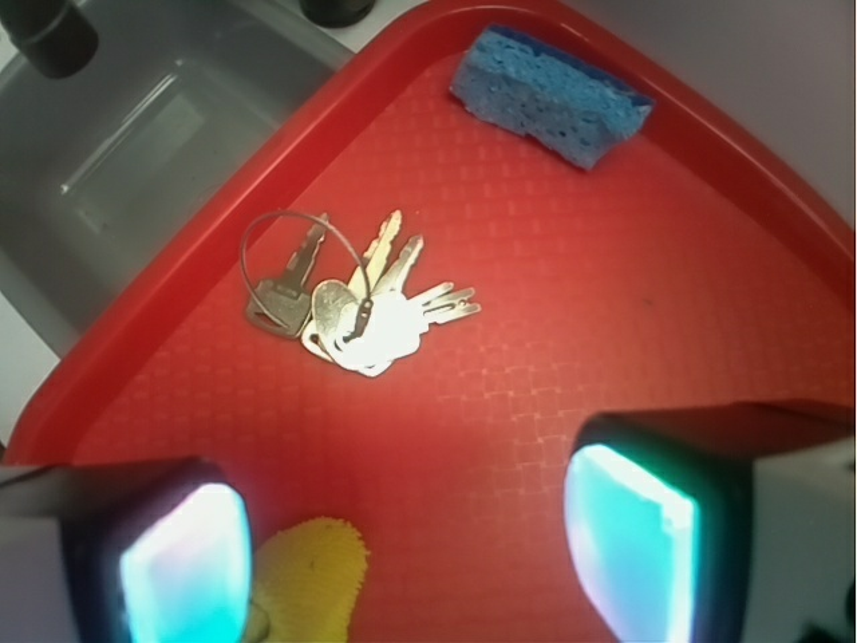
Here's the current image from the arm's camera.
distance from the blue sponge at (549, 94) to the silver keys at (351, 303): 99 millimetres.
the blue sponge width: 30 millimetres.
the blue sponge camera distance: 148 millimetres.
